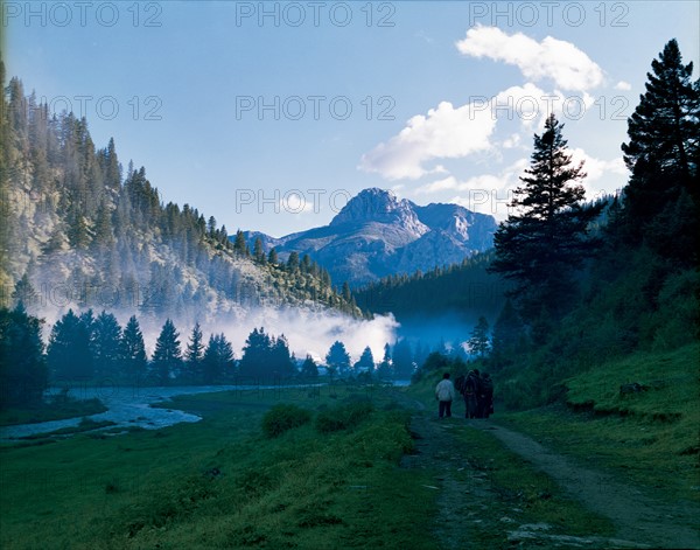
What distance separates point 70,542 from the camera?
23.5 meters

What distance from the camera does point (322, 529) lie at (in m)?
10.1

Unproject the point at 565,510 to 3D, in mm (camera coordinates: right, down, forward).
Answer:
(3948, 4323, 10211)

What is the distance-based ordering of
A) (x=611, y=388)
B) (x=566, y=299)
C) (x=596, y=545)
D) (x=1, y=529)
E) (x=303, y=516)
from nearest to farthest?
(x=596, y=545), (x=303, y=516), (x=611, y=388), (x=1, y=529), (x=566, y=299)

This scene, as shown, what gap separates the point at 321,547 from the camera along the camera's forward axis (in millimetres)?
9172

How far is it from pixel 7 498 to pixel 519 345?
4649 centimetres

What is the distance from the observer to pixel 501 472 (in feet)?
47.7

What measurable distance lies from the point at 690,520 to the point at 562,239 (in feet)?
145

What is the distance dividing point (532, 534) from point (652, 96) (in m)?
43.1

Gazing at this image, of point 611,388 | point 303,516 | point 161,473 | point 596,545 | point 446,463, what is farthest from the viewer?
point 161,473

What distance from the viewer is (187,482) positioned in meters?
29.1

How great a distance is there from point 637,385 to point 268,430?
29.0m

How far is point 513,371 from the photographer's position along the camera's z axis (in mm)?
47688

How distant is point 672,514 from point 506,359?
48.0 m

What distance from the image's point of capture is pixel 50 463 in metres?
50.3

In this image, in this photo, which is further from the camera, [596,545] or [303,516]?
[303,516]

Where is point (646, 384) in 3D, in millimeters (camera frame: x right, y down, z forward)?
(11726, 4331, 21984)

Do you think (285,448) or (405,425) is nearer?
(405,425)

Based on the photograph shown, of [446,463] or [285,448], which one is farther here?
[285,448]

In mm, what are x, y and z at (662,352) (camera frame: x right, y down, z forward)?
(14813, 3655, 26422)

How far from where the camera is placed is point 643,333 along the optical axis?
30.4m

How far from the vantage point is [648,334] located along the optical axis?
29922 mm

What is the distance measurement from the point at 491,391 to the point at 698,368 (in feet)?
40.7
